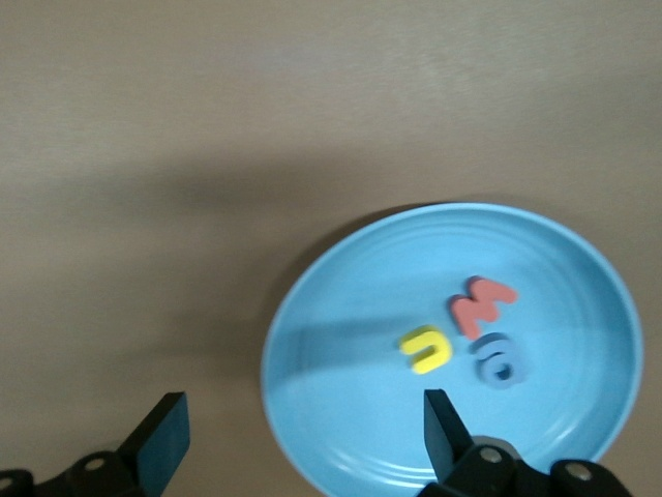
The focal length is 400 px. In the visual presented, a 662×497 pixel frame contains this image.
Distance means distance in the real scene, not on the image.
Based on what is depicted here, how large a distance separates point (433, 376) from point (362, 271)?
3.03 inches

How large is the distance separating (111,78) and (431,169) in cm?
16.3

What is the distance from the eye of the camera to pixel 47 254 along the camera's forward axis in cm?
21.9

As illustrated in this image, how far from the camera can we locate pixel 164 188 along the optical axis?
20.7 centimetres

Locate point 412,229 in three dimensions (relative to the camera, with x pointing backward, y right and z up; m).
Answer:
(-0.199, 0.039, 0.010)

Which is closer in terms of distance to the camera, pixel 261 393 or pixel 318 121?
pixel 318 121

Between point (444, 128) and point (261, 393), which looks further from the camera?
point (261, 393)

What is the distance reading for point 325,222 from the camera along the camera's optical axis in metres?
0.21

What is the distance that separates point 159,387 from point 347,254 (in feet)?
0.48

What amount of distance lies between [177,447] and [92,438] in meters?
0.16

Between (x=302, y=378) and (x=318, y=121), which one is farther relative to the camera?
(x=302, y=378)

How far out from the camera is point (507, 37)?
184 mm

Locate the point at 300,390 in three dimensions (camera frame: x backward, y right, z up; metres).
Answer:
(-0.227, -0.019, -0.080)

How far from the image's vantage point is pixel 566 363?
0.22m

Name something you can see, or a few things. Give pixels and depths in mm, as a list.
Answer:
- yellow letter [426,349]: 224 mm
- red letter [482,305]: 210 mm
- blue letter [497,361]: 219 mm
- mid-blue plate [564,271]: 205 mm

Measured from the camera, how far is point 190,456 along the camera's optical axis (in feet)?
0.84

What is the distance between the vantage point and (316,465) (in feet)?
0.77

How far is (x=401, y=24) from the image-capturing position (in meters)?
0.18
